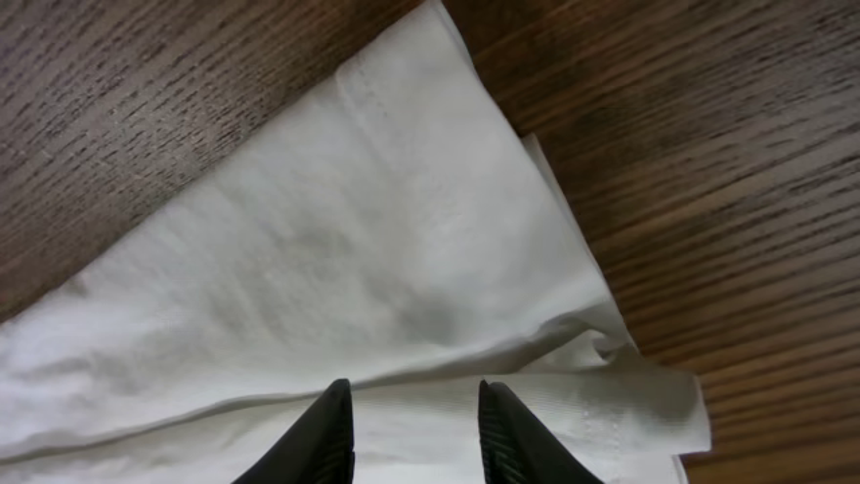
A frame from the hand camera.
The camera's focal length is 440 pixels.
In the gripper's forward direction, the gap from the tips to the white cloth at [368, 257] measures 35 millimetres.
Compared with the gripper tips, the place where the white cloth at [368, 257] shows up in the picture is higher.
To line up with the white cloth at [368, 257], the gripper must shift left.
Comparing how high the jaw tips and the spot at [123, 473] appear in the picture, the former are higher.
